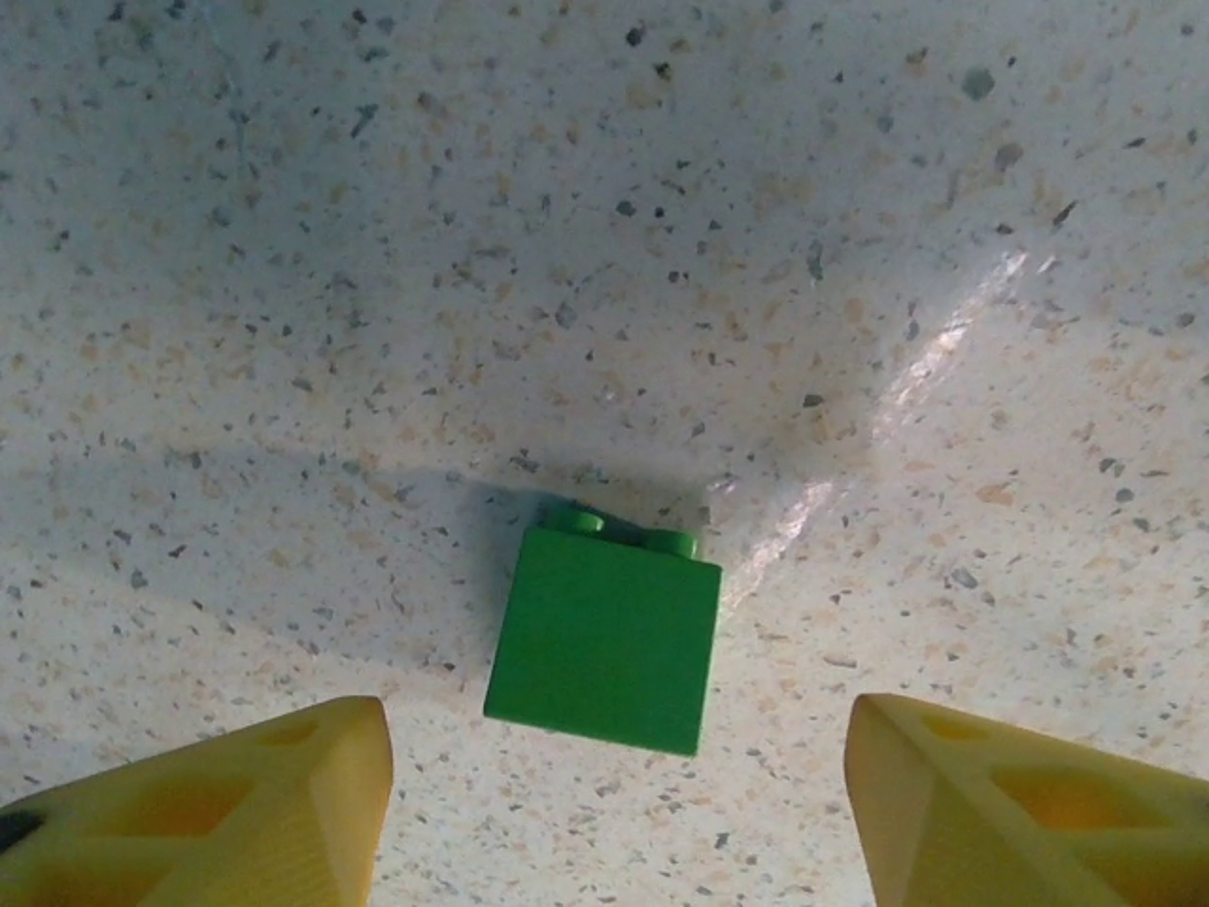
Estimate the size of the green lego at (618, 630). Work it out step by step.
Real size ≈ 3.1 cm
Opposite edges: (509, 607), (710, 650)
Apparent size = √((710 − 509)² + (650 − 607)²) = 206 px
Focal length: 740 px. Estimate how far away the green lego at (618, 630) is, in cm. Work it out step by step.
Depth = focal length × real size / apparent size = 740 × 3.1 / 206 = 11.1 cm
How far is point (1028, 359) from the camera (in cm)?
10.8
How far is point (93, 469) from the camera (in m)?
0.13
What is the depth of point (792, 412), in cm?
11.5
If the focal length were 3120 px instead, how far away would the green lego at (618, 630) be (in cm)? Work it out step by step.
Depth = focal length × real size / apparent size = 3120 × 3.1 / 206 = 47.0 cm
